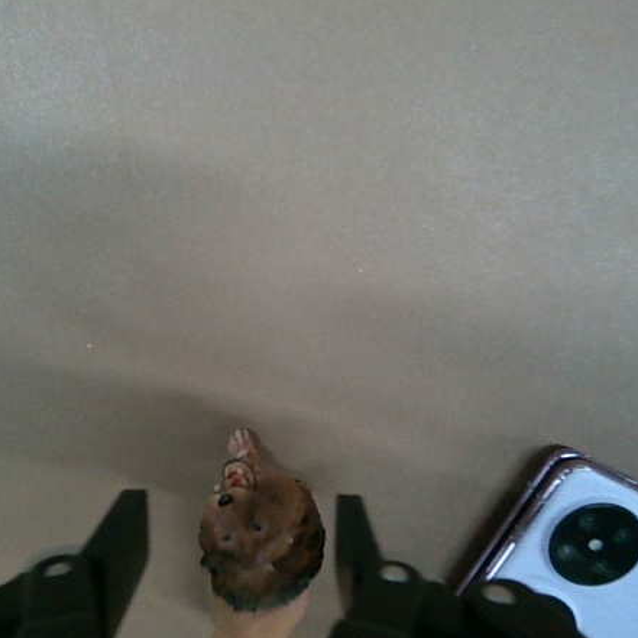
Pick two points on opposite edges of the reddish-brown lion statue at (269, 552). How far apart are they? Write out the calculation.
Real span: about 3.0 cm
Edge pixels: (201, 552), (323, 552)
Apparent span = 323 - 201 = 122 px
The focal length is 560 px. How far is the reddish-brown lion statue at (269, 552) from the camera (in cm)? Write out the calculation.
Depth = focal length * real span / apparent span = 560 * 3.0 / 122 = 13.8 cm
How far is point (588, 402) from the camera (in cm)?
18.8
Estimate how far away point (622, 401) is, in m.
0.187
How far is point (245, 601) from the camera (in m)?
0.135
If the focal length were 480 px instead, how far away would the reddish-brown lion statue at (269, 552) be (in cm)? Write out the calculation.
Depth = focal length * real span / apparent span = 480 * 3.0 / 122 = 11.8 cm
